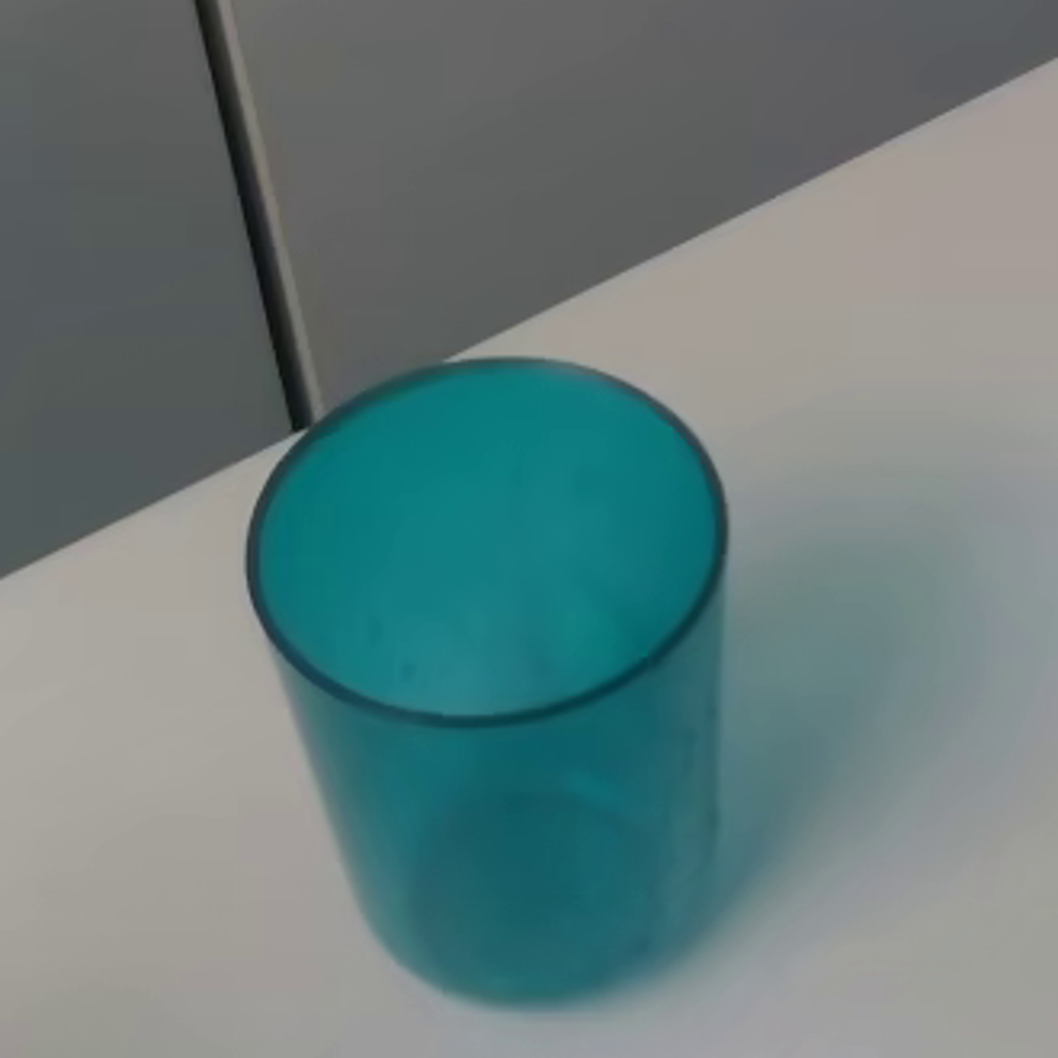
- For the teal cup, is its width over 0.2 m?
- no
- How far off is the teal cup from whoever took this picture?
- 0.328 m
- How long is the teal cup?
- 0.105 m
